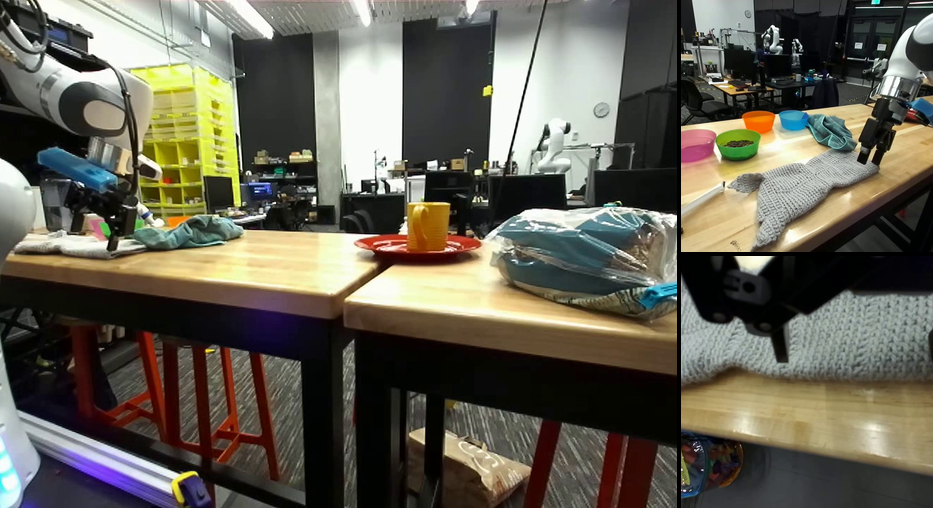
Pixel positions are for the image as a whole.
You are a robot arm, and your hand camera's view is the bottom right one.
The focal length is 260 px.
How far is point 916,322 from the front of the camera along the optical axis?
0.141 meters

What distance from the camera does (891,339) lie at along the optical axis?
14.3 centimetres

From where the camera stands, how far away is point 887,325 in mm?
146

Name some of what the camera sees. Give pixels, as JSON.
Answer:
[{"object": "cloth", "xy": [838, 343]}]

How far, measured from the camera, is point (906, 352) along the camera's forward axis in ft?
0.455

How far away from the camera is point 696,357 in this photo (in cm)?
18.7

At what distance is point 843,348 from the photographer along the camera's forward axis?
0.492ft
